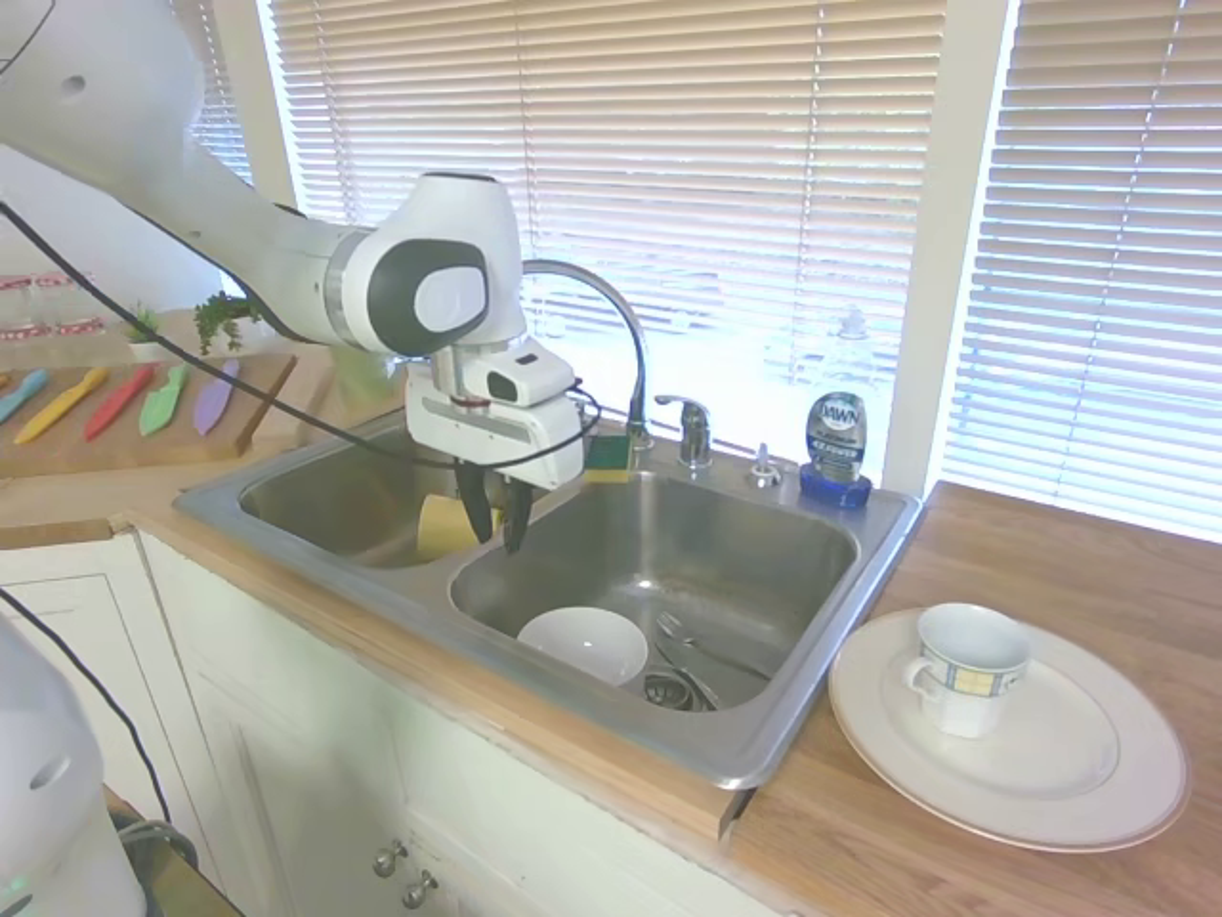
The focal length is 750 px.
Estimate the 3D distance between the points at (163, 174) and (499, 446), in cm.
33.2
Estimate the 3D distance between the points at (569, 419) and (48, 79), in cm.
39.7
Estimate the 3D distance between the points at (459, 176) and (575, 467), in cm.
25.1
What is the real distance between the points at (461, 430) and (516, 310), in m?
0.131
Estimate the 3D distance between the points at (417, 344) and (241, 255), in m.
0.142
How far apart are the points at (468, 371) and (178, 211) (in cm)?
23.0
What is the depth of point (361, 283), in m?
0.517
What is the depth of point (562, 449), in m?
0.632
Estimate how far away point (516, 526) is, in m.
0.706
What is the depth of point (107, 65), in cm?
33.8
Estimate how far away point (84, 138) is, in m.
0.352
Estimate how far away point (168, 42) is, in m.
0.358
